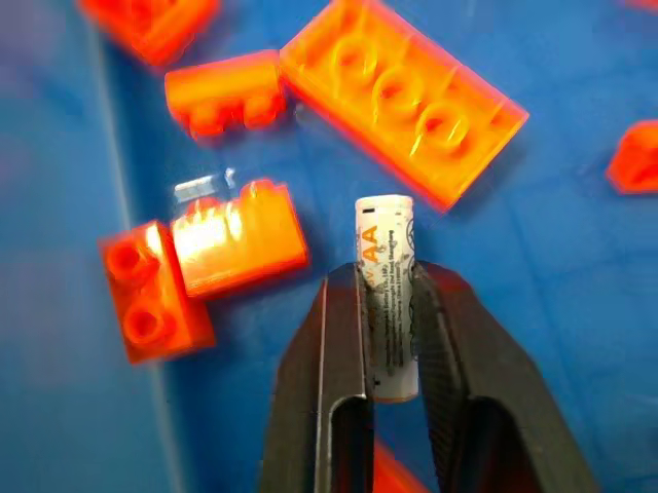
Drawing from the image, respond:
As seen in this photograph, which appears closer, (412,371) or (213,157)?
(412,371)

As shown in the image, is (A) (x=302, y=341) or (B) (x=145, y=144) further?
(B) (x=145, y=144)

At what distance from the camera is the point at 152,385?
0.351 feet

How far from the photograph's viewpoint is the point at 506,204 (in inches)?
4.81

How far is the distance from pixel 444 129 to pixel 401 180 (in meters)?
0.019

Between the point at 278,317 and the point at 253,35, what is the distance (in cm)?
9.2

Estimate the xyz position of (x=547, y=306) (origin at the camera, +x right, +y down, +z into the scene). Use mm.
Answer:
(66, 18, 118)

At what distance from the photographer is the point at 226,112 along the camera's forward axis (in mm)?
121

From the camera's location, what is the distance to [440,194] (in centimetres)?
11.3

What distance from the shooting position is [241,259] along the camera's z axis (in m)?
0.102

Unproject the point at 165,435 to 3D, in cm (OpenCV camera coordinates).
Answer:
(-4.1, 4.9, 10.4)

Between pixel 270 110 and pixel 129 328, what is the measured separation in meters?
0.072

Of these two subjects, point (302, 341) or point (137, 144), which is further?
point (137, 144)

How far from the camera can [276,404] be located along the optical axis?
0.061 metres

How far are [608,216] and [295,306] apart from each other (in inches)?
3.89

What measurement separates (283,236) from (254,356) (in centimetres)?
3.5

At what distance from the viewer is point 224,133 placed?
0.415 ft

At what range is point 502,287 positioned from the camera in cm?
11.8

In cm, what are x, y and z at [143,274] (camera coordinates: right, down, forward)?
(-4.4, 0.7, 10.0)

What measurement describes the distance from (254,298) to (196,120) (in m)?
0.055

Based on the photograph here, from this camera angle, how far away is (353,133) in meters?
0.120
